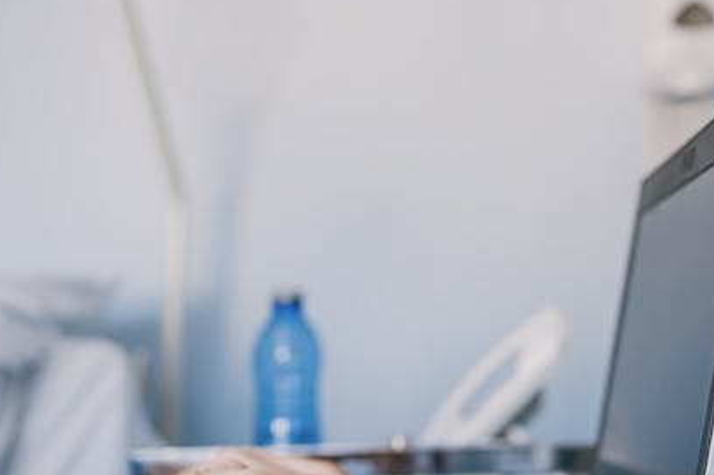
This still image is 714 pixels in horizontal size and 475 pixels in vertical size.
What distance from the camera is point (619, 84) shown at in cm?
228

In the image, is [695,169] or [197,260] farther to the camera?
[197,260]

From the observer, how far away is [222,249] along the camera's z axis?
91.2 inches

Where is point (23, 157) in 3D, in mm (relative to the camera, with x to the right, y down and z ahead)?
(-638, -152, 2338)

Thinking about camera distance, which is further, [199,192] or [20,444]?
[199,192]

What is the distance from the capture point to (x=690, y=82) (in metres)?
2.19

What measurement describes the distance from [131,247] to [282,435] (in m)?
0.68

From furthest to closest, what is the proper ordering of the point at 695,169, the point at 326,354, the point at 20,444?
the point at 326,354 > the point at 20,444 > the point at 695,169

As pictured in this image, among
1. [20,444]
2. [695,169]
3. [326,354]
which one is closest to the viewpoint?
[695,169]

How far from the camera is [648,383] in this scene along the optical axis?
81cm

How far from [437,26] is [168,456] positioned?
117 centimetres

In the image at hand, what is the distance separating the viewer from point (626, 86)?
228 cm

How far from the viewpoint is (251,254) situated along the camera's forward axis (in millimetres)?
2312

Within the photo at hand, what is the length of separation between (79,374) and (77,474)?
0.47ft

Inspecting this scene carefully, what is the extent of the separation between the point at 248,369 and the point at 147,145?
0.47m

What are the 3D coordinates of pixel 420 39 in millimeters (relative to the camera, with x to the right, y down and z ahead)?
(121, -376, 2318)

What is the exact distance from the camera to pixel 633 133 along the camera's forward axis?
2276 millimetres

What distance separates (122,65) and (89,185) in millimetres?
238

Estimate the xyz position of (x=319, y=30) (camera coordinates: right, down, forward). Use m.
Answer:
(-0.07, -0.39, 2.33)

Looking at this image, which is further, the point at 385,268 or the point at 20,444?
the point at 385,268

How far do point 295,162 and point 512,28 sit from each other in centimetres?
48

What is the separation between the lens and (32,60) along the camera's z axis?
2348 mm

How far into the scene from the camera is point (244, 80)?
233 cm
